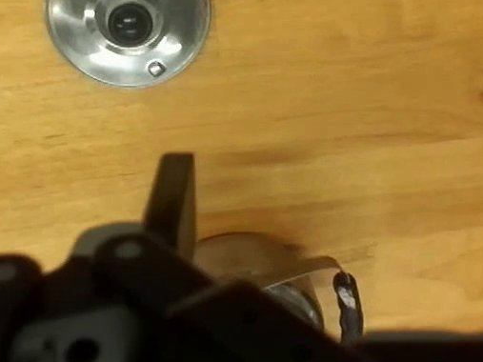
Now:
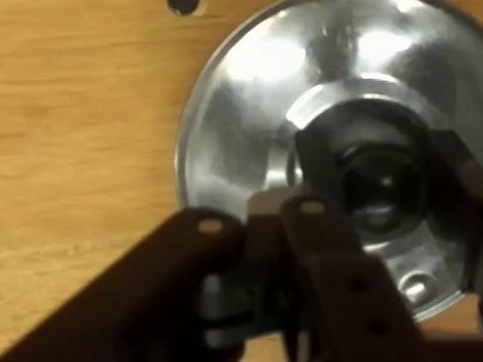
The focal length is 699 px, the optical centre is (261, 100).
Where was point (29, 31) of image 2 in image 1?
out of view
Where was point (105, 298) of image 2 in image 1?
on the gripper
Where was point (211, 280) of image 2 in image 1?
on the gripper
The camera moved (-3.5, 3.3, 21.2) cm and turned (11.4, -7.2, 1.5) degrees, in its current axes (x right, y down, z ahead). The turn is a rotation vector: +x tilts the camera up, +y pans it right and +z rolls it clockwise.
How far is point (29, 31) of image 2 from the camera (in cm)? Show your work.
Match in image 1: out of view, so can't triangulate
Estimated depth ≈ 19.6 cm
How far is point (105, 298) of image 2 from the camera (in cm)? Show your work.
Match in image 1: it moves with the camera, so can't triangulate
Estimated depth ≈ 10.0 cm
